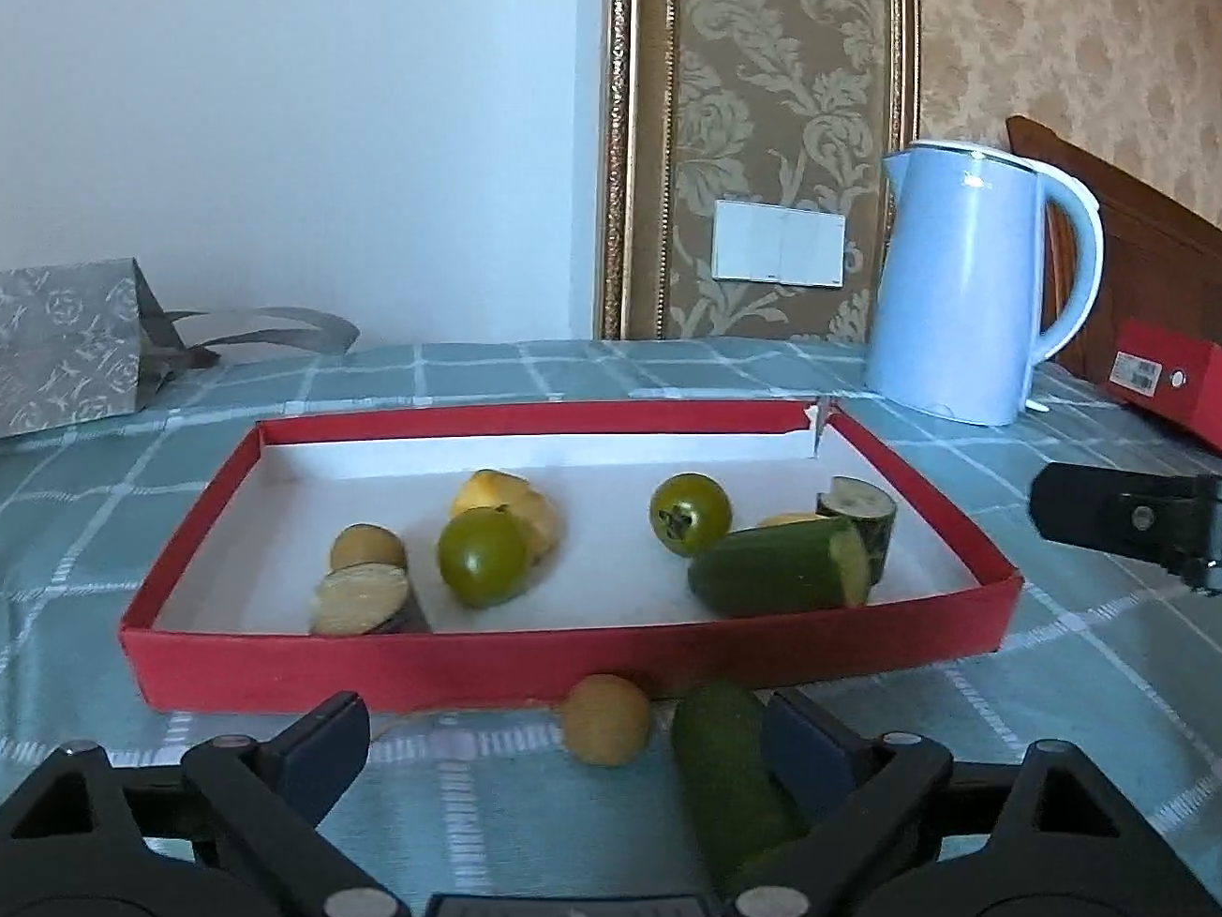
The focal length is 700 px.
### Please work out how wide the small yellow fruit is. In mm, please.
about 26 millimetres

### Depth to the paper bag, please. In mm, please.
about 393 millimetres

### Which is farther from the spot the photo was taken from, the shallow cardboard tray or the table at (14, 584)?
the table

